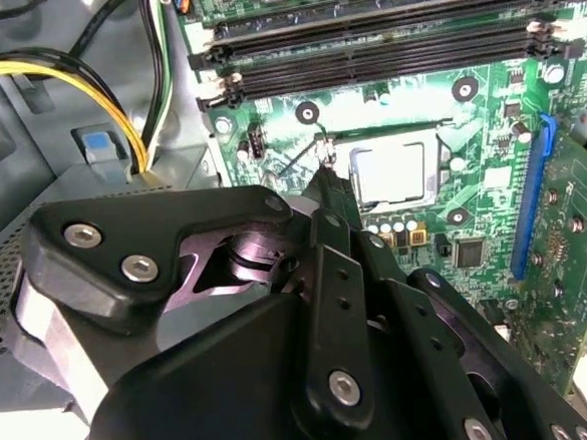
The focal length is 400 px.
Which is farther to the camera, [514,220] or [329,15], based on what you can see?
[514,220]

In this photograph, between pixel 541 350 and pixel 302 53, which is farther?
pixel 541 350

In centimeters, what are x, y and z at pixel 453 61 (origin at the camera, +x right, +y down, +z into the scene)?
(7.1, -7.0, 17.3)

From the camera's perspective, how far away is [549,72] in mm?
176

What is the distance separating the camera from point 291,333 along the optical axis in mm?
78

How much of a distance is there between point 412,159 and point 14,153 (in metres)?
0.213

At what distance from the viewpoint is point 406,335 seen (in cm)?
8.4

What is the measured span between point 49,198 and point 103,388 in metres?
0.173

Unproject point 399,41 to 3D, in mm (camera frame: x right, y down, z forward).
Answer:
(46, -78, 171)

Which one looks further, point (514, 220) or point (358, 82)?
point (514, 220)

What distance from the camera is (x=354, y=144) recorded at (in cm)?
20.0

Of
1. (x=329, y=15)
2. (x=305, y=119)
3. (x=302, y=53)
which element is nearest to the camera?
(x=329, y=15)

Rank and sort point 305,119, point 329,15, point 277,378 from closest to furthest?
point 277,378 → point 329,15 → point 305,119

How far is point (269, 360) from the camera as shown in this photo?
0.070m

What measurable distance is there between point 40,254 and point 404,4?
0.137 m

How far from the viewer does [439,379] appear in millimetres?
73

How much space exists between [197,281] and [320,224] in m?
0.038

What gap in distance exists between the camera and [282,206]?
11.5 centimetres

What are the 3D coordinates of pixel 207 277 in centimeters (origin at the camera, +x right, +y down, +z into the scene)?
(-2.3, 1.5, 10.7)

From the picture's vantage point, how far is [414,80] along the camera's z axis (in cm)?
18.4

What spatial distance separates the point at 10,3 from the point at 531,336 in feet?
1.076

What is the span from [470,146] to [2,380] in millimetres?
212

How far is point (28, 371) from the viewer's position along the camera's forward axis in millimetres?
111
